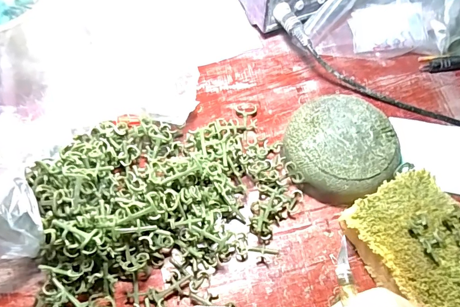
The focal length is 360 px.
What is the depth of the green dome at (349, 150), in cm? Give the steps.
Edge pixels: (282, 149), (400, 149)
True size ≈ 11.1 cm
Size in the image = 400 - 282 = 118 px
Distance from the camera = focal length * true size / size in the image = 360 * 11.1 / 118 = 33.9 cm
